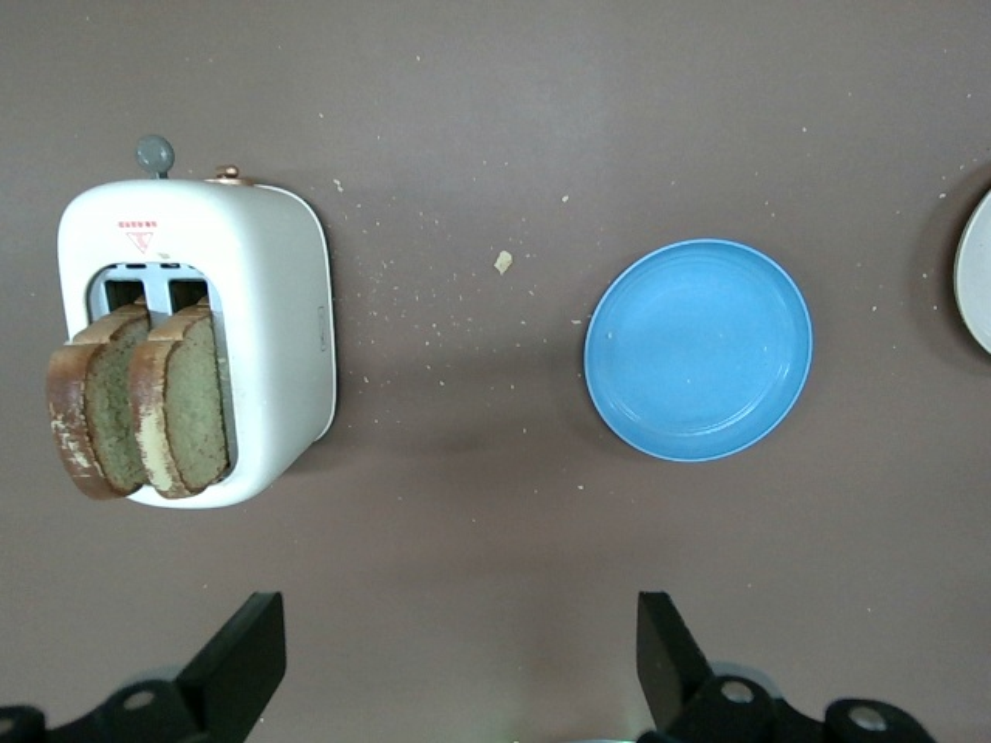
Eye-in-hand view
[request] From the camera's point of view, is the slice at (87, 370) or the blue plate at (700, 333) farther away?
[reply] The blue plate.
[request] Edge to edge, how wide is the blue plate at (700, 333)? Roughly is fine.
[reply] 0.20 m.
